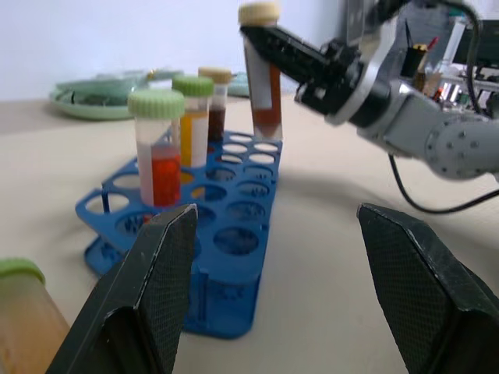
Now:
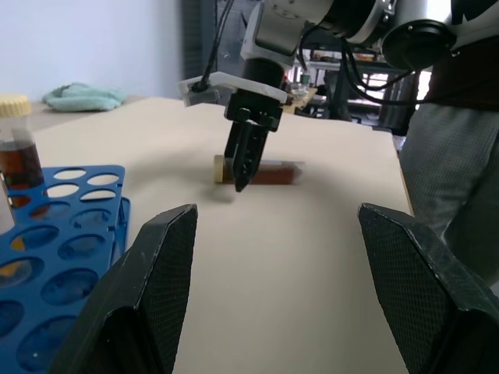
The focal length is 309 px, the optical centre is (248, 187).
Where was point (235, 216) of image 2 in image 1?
hidden
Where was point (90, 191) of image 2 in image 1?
[255, 152]
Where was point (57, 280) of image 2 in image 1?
[233, 204]
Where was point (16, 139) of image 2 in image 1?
[213, 103]
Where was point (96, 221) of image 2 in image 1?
[260, 175]
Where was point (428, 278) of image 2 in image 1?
on the gripper
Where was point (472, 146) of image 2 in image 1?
out of view
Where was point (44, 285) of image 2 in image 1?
[227, 204]
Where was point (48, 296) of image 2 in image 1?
[229, 212]
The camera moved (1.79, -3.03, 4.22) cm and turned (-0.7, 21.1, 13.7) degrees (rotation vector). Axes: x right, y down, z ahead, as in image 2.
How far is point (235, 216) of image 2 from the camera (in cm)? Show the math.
In image 1: hidden, so can't triangulate
Estimated depth ~ 31.3 cm
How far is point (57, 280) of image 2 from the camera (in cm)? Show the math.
In image 1: (233, 204)
Lens distortion: small
Without the rotation = (233, 204) rotated by (0.7, -21.1, -13.7) degrees = (117, 219)
Shift in y = 219 - 280 = -61 px
Pixels from centre = 219 - 187 = 32 px
Depth = (focal length * move down - pixels from centre * move ahead) / shift = (309 * (-3.03) - 32 * 4.22) / (-61) = (-936.27 - 135.04) / (-61) = -1071.31 / (-61) = 17.6 cm
